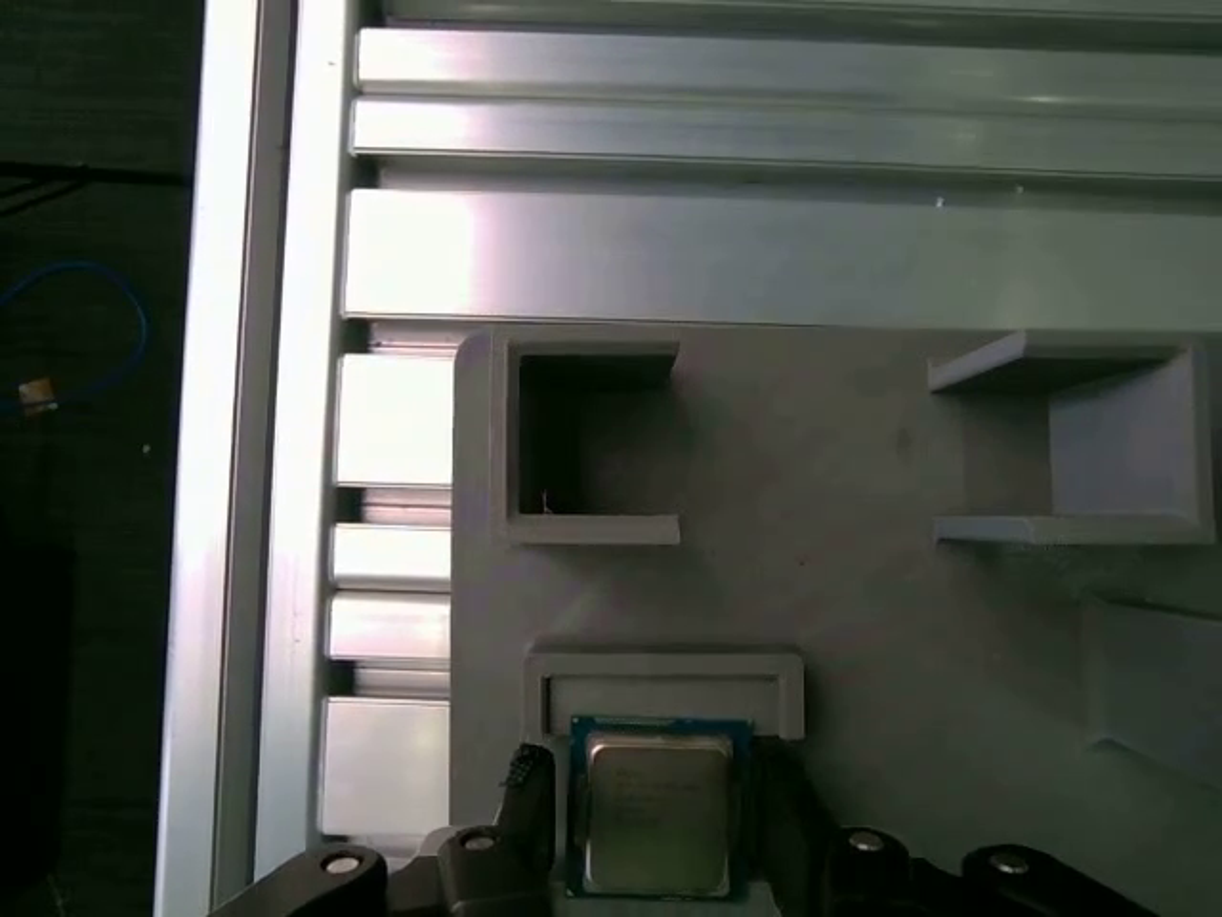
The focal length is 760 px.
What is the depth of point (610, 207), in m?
0.180
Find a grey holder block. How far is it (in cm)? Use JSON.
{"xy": [1083, 425], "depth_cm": 15.9}
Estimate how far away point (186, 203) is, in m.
1.057
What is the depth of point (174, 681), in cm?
17.4
